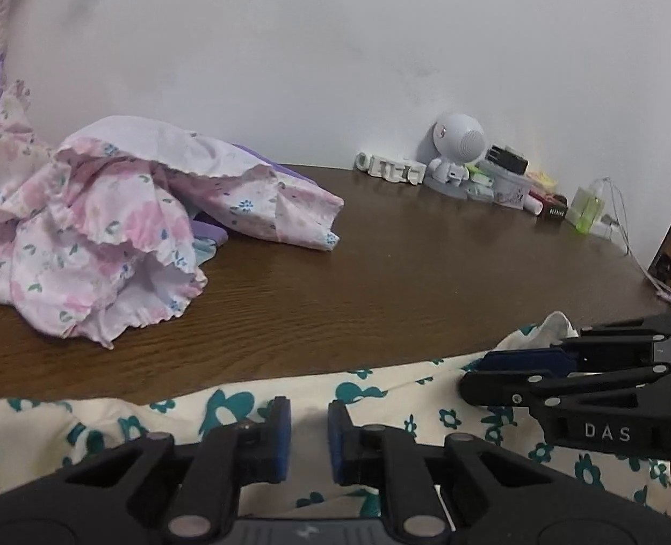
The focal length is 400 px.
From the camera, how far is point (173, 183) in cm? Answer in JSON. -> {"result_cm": 23}
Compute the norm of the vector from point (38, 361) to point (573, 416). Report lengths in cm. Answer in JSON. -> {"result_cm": 24}
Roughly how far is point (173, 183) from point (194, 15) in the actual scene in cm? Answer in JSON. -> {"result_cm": 30}
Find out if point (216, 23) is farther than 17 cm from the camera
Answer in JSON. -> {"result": true}
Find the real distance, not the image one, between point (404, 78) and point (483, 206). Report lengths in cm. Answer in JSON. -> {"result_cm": 24}
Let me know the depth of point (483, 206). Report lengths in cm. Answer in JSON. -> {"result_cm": 63}
